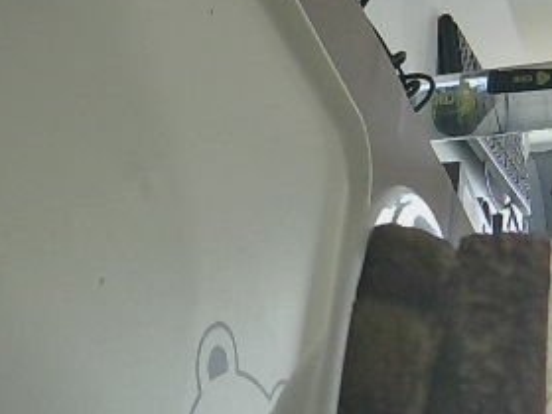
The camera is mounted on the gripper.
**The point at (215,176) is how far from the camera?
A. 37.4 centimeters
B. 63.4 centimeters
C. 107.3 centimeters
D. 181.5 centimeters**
A.

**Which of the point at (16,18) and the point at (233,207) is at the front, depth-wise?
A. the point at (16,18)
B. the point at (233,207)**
A.

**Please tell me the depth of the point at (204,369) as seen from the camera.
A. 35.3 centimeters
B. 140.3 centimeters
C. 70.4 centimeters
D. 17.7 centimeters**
A.

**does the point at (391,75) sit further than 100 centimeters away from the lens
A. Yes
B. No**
B.

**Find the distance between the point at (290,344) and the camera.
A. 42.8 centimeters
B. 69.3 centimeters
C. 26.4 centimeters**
A.

